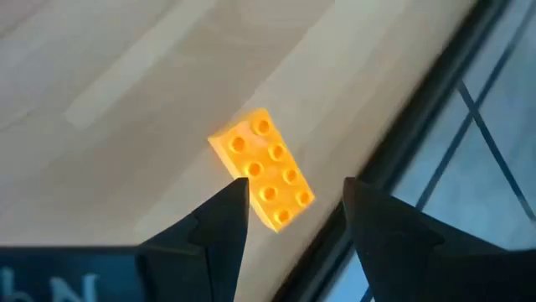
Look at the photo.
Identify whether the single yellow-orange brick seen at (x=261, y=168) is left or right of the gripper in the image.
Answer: left
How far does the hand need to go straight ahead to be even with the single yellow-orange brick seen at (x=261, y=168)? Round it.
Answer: 5 cm
